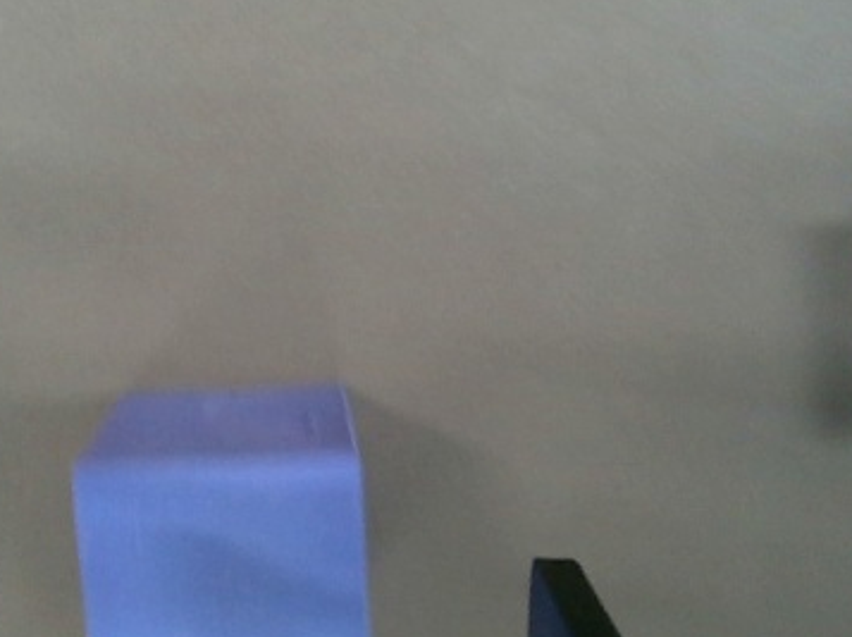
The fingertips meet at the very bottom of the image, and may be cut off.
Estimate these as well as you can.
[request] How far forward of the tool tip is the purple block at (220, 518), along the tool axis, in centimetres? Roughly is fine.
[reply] 3
